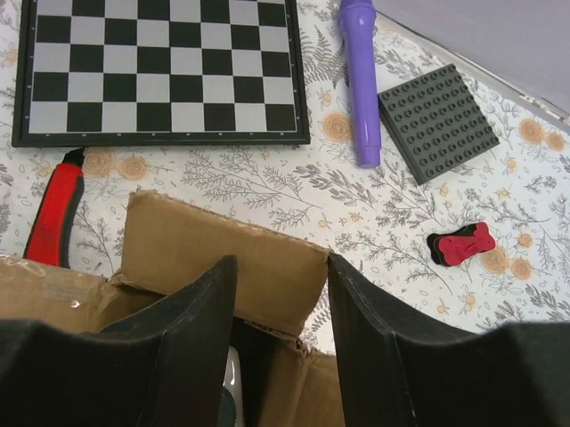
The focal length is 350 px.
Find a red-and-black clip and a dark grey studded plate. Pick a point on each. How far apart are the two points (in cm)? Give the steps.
Red-and-black clip: pixel (460, 243), depth ≈ 41.9 cm
Dark grey studded plate: pixel (436, 120), depth ≈ 44.8 cm
Offset across the image ≈ 15.7 cm
Depth offset = 44.8 − 41.9 = 2.9 cm
Distance = √(offset across the image² + depth offset²) = √(15.7² + 2.9²) = 16.0 cm
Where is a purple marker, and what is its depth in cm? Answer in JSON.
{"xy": [359, 80], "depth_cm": 43.1}
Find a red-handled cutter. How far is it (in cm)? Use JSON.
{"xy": [53, 213], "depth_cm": 35.0}
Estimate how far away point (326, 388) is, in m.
0.17
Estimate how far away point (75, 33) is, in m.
0.39
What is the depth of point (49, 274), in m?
0.16
